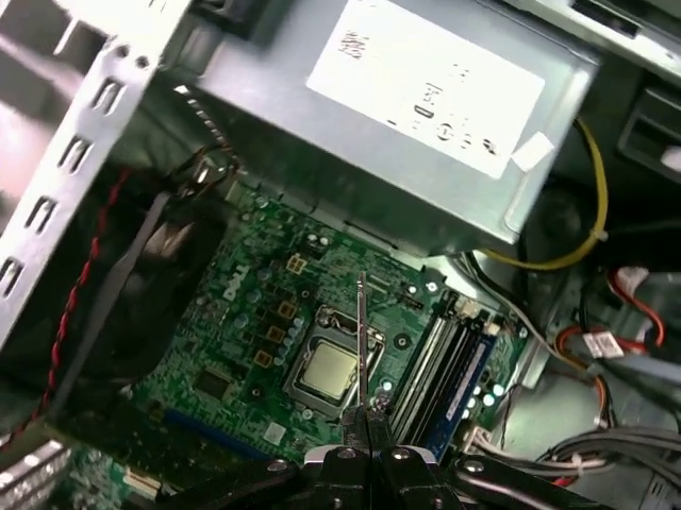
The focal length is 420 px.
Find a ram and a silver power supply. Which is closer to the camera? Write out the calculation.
Ram: pixel (462, 385), depth ≈ 27.4 cm
Silver power supply: pixel (404, 96), depth ≈ 15.4 cm
Comparison: 15.4 < 27.4
Answer: silver power supply
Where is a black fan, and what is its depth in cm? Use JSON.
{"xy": [161, 288], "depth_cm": 19.0}
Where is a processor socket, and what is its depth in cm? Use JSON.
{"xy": [328, 370], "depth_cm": 28.4}
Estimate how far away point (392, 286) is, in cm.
29.4
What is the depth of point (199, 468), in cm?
23.8
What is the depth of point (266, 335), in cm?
28.3
